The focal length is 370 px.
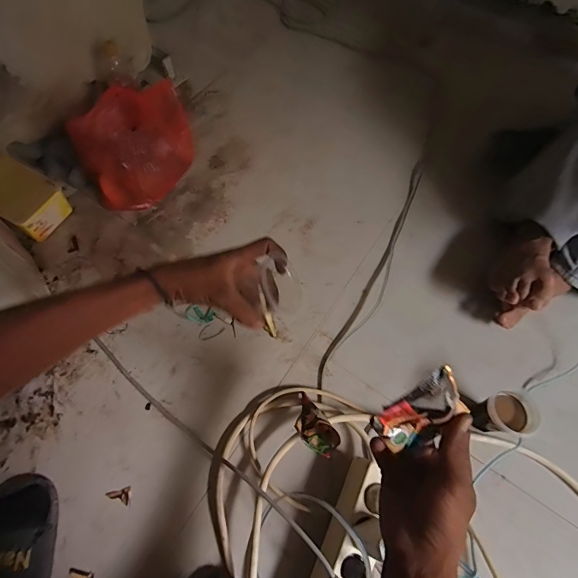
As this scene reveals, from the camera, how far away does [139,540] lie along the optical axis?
20.42 inches

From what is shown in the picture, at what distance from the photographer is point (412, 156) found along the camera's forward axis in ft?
3.439

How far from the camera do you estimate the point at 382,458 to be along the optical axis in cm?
38.5

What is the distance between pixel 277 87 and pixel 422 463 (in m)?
1.025

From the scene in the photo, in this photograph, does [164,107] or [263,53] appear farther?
[263,53]

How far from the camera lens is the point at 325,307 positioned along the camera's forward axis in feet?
2.334

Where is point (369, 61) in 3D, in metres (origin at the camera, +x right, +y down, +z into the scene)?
(0.242, -0.707, 1.135)

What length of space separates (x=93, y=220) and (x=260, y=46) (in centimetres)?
77.2

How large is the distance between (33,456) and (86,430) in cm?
8.4

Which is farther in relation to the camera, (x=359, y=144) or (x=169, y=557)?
(x=359, y=144)

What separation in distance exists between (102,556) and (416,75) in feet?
4.463

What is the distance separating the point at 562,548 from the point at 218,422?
564mm

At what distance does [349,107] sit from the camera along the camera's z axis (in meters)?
1.136

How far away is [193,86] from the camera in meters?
0.940

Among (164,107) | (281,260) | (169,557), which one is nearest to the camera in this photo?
(281,260)

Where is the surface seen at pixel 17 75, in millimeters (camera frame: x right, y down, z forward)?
(-524, -412, 635)

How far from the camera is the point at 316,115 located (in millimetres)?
1020

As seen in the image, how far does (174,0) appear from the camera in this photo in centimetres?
115.5

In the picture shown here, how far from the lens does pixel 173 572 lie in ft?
1.657

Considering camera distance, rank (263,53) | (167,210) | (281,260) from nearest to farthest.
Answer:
(281,260)
(167,210)
(263,53)

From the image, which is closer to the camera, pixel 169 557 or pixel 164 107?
pixel 169 557

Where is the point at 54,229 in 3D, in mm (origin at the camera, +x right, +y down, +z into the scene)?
(-490, -126, 709)

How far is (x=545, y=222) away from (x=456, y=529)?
0.590 meters
